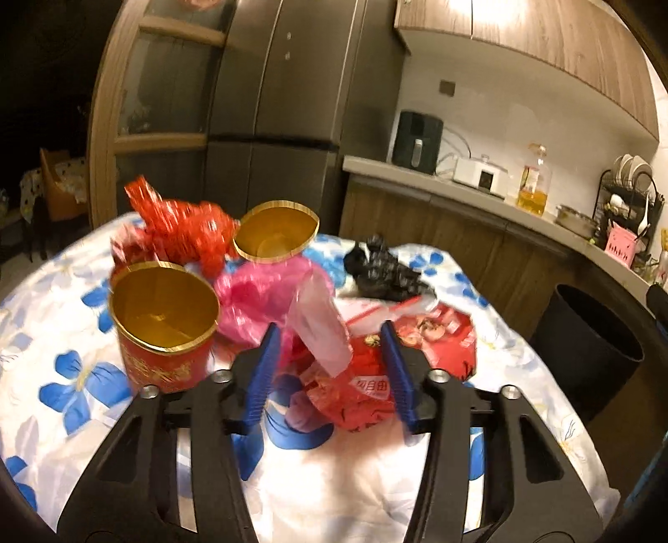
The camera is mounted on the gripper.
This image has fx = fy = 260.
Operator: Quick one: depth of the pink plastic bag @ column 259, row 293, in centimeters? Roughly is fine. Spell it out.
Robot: Seventeen centimetres.
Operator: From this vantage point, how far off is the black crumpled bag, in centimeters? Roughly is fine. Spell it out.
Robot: Twenty-seven centimetres.
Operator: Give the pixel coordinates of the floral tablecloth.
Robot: column 376, row 480
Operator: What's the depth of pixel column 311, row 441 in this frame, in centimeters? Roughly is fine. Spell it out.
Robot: Fourteen centimetres.
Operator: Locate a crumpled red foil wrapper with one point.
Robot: column 180, row 234
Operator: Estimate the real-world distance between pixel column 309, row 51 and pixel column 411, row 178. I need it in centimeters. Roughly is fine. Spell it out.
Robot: Sixty-one centimetres.
